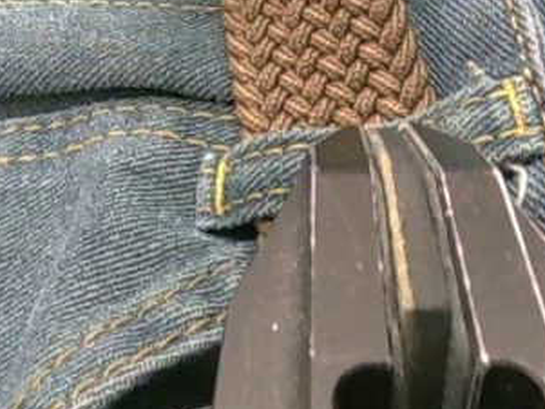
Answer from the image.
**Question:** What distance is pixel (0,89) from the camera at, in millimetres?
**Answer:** 133 mm

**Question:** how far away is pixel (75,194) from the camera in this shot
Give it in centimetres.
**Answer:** 11.9 cm

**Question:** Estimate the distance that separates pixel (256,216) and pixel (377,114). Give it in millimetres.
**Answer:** 22 mm

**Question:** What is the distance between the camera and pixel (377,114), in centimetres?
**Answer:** 10.0 cm

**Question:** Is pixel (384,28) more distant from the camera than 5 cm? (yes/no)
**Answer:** yes

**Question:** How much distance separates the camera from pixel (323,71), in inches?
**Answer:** 4.1 in

